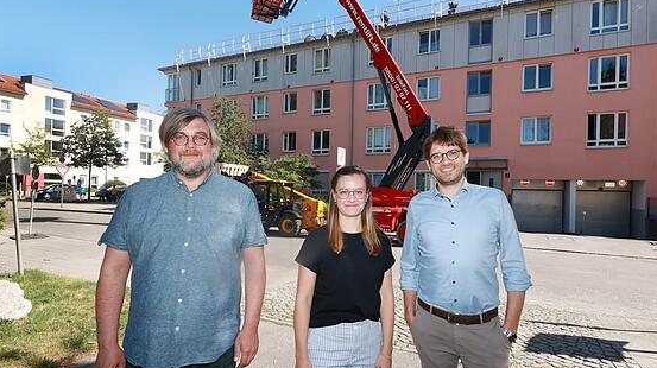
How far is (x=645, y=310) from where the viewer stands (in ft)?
21.9

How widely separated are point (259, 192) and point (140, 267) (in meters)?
13.3

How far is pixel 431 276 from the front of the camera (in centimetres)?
270

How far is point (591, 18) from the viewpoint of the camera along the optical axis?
66.3ft

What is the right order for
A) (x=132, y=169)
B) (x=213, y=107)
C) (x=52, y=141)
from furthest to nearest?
1. (x=132, y=169)
2. (x=52, y=141)
3. (x=213, y=107)

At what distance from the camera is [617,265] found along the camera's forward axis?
431 inches

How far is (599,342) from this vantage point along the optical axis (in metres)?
5.01

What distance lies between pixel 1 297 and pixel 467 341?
5.64m

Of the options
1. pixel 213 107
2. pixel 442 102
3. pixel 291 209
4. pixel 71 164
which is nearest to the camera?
pixel 291 209

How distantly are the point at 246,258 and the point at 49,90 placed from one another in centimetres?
5689

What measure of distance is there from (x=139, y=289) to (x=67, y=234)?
15563 mm

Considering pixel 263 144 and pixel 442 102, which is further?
pixel 263 144

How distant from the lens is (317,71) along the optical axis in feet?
94.9

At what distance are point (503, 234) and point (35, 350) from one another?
470cm

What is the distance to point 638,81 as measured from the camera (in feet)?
62.9

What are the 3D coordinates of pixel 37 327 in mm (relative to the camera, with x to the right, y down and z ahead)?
(-3377, 1660, 5183)

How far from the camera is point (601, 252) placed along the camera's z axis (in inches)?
525

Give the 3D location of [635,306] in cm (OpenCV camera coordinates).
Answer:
(511, 205, 686)

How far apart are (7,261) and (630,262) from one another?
15523 millimetres

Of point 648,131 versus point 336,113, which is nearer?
point 648,131

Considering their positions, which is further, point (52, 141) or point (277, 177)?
point (52, 141)

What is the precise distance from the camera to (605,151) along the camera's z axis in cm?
1984

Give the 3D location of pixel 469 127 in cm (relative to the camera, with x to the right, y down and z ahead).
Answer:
(808, -322, 2361)
